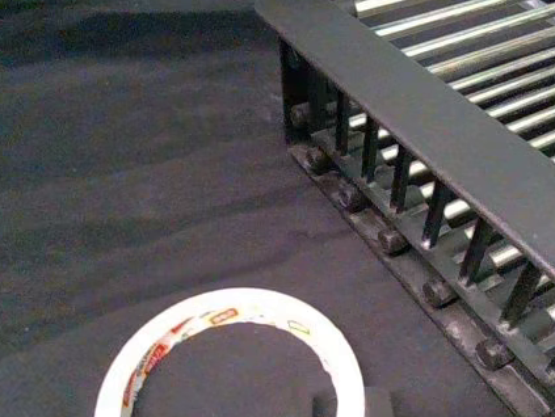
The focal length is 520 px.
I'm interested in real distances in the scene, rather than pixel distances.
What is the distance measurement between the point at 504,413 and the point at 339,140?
0.14 m

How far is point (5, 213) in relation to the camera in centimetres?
26.5

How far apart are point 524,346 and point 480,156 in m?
0.07

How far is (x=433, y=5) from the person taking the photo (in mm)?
405

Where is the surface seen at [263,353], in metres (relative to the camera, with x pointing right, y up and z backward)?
(-0.005, -0.056, -0.196)

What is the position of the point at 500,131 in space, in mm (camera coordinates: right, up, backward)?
(64, 22, -146)

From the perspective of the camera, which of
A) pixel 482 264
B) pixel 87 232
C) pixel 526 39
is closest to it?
pixel 482 264

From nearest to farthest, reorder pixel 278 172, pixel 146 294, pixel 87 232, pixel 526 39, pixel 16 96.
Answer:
pixel 146 294
pixel 87 232
pixel 278 172
pixel 526 39
pixel 16 96

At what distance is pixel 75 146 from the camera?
302 mm

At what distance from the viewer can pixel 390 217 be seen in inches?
8.47

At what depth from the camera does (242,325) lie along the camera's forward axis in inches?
8.11

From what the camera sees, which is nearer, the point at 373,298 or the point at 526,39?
the point at 373,298

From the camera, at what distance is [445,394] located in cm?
17.8

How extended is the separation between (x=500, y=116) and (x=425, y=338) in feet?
0.49

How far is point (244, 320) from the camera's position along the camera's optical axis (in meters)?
0.21

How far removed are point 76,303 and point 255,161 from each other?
115 mm

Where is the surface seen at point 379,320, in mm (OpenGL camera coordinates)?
(41, -45, -203)

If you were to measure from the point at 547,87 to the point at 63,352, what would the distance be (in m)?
0.29

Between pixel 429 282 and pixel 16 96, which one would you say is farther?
pixel 16 96

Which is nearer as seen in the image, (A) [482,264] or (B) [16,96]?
(A) [482,264]

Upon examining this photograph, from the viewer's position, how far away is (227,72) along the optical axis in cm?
35.1

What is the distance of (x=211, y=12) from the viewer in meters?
0.42

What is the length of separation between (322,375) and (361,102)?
0.10 meters
